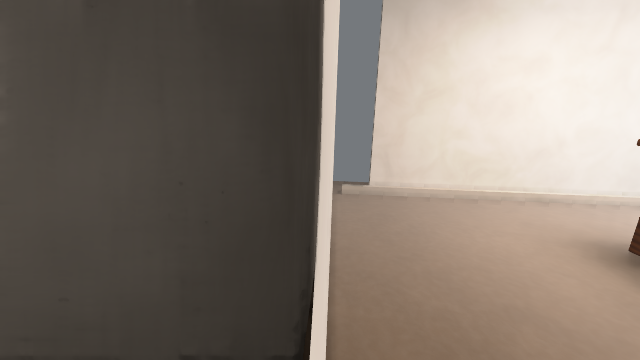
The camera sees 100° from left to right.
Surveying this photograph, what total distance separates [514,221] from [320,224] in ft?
9.064

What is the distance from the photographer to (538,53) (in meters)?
2.522

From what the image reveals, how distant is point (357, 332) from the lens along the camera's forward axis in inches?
41.81

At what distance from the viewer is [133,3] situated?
0.106 metres

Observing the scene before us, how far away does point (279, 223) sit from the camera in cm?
42.2

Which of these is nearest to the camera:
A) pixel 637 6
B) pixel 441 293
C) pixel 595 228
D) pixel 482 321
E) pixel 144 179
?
pixel 144 179

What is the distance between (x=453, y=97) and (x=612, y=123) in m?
1.567

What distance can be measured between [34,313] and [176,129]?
0.089m

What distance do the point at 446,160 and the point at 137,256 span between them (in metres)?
3.049

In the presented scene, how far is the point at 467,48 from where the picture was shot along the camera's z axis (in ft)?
8.352

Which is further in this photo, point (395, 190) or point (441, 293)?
point (395, 190)

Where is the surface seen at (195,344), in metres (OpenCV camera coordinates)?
(-0.077, 0.102, 0.167)

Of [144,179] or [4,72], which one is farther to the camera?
[144,179]

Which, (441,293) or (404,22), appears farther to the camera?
(404,22)

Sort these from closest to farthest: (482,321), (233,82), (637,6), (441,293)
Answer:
(233,82), (482,321), (441,293), (637,6)

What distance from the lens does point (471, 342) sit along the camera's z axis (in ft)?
3.379

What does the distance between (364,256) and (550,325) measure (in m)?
0.869

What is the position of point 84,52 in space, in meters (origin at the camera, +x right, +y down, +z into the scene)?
(-0.075, -0.041, 0.086)

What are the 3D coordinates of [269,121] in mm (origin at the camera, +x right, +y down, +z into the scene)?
(-62, -72, 332)

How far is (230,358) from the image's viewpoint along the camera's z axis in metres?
0.229

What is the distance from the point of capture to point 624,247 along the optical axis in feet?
6.017

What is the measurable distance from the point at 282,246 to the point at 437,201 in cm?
256.9

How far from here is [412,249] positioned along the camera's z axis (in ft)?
5.666
